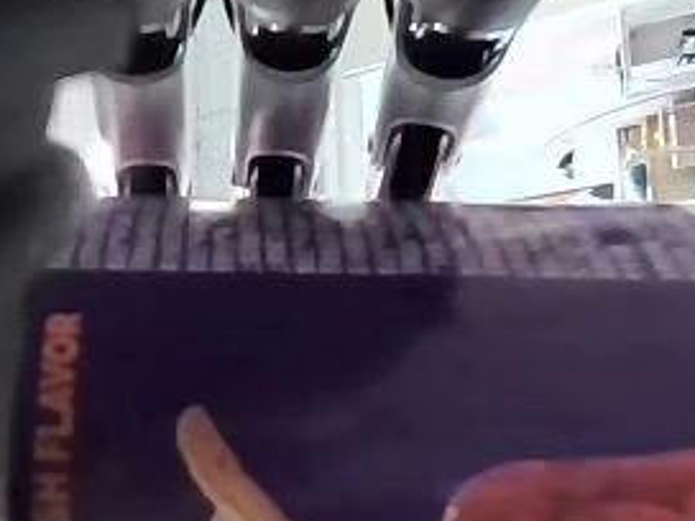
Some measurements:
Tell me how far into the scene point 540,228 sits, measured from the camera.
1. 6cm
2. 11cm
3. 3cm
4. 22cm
2
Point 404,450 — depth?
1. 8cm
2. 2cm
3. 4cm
1
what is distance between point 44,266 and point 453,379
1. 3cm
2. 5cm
2
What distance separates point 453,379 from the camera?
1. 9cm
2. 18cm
1
